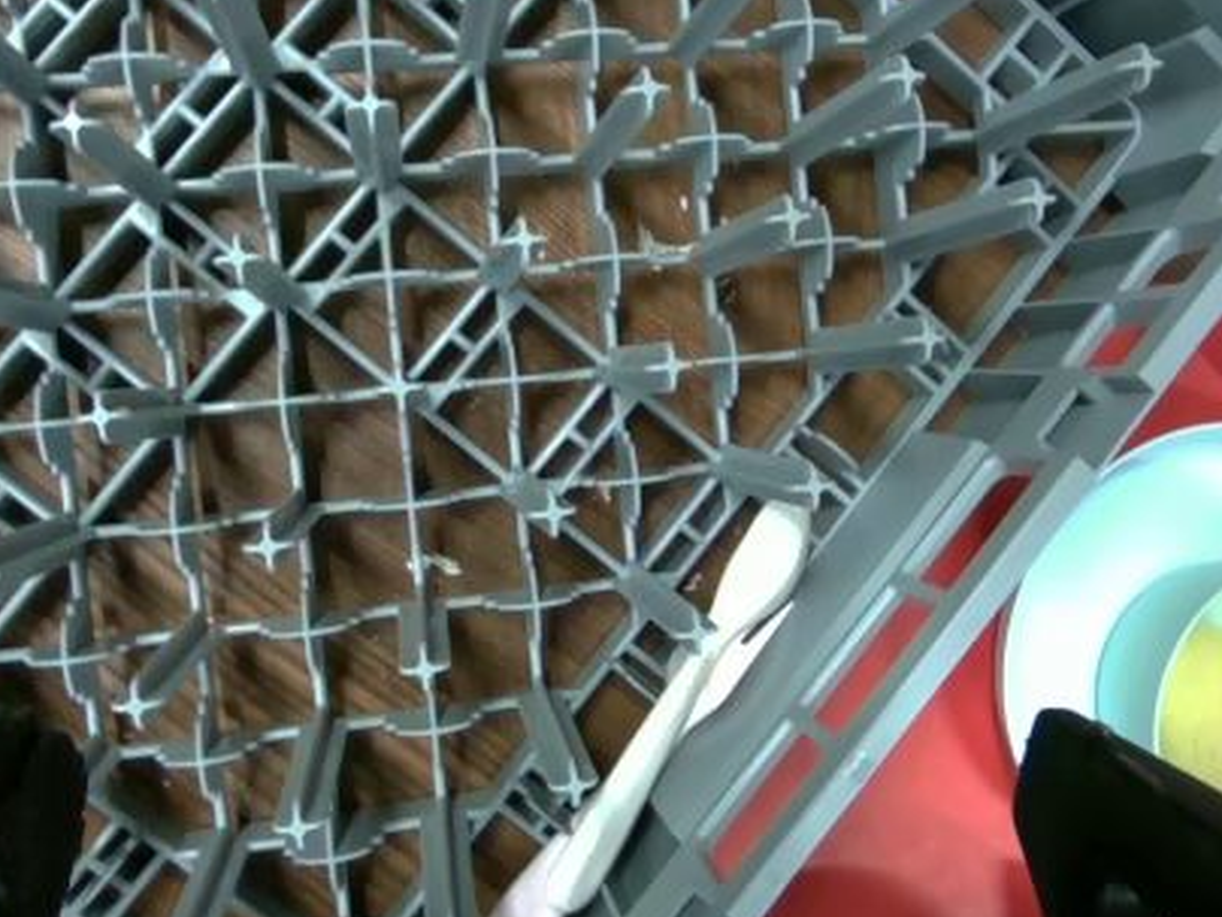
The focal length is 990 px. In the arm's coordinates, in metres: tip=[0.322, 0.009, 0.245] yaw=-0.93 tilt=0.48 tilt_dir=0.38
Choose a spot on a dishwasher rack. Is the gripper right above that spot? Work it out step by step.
Dishwasher rack: at (491, 322)
Going straight down, the gripper lands at: (451, 514)
Gap right in the picture ≈ 0.013 m
Gap up in the picture ≈ 0.068 m
Picture right, in the arm's axes = (cos(yaw), sin(yaw)) = (cos(-0.93), sin(-0.93)) = (0.598, -0.802)
Picture up, in the arm's axes = (-sin(yaw), cos(yaw)) = (0.802, 0.598)
Move = gap right × picture right + gap up × picture up = 0.013 × (0.598, -0.802) + 0.068 × (0.802, 0.598) = (0.062, 0.030) m
Goal = tip + move = (0.322, 0.009) + (0.062, 0.030) = (0.384, 0.039) m
Distance to move = √(0.062² + 0.030²) = 0.069 m
Lined up (within 0.02 m)? 0.069 ≥ 0.02, so no
